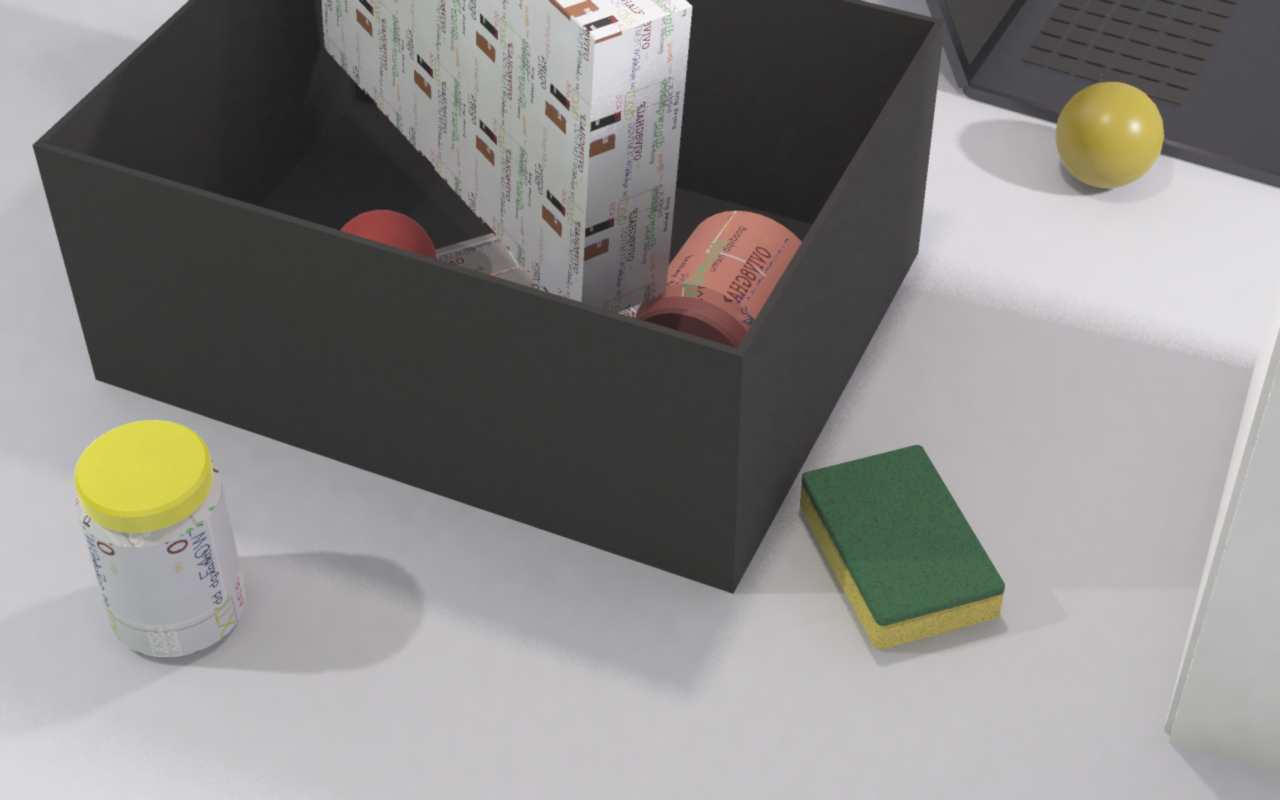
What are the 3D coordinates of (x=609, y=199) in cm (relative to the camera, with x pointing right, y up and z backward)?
(-1.5, 10.1, -102.7)

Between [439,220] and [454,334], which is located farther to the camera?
[439,220]

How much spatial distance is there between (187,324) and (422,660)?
0.23m

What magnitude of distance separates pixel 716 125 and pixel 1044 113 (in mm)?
241

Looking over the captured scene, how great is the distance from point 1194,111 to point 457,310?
0.58 m

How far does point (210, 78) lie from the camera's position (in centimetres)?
119.6

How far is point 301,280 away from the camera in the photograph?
1.04m

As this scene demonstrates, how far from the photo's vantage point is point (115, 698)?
1018mm

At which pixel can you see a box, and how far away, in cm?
(539, 123), 103.0 cm

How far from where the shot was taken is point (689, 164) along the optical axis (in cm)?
128.4

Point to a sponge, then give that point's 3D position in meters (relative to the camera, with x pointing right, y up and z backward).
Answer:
(900, 546), at (0.134, -0.076, -1.052)

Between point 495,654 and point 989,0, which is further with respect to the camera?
point 989,0

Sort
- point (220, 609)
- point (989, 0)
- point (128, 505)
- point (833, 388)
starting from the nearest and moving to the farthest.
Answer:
point (128, 505) < point (220, 609) < point (833, 388) < point (989, 0)

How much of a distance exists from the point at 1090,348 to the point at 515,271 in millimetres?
344

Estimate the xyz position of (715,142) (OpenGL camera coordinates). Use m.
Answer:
(0.047, 0.160, -1.263)

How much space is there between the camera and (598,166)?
1006 mm

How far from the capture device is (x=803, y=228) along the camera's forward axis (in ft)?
4.17

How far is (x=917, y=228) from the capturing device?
123.4cm

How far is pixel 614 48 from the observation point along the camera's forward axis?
959 mm
